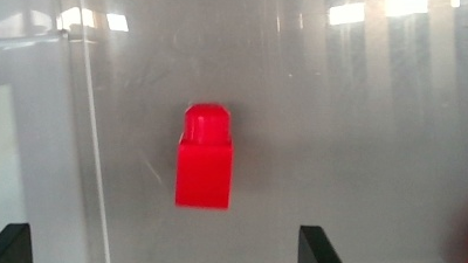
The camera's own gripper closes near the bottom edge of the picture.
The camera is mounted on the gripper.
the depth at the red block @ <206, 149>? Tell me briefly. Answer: 25.2 centimetres.
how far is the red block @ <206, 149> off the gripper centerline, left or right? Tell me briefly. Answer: My estimate is 1.8 centimetres right.
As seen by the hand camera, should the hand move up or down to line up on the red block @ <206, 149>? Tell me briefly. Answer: Nudge it up.
